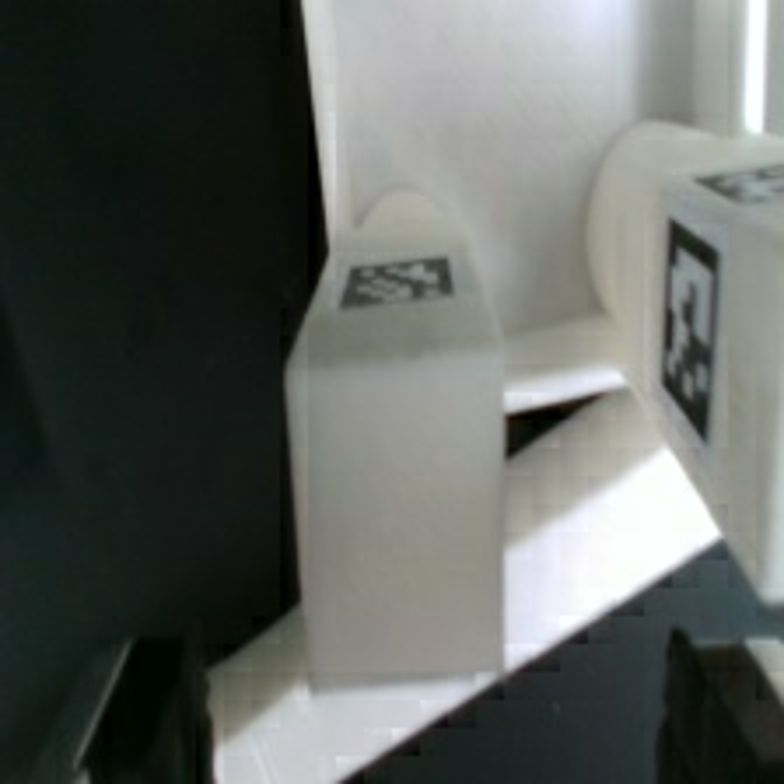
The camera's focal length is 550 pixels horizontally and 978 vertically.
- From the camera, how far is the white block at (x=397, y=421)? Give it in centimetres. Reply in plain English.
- In camera coordinates, the white block at (x=397, y=421) has a depth of 7.7 cm.
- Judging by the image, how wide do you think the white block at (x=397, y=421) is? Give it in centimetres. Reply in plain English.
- To grasp the white block at (x=397, y=421), the gripper must open about 2.9 cm.
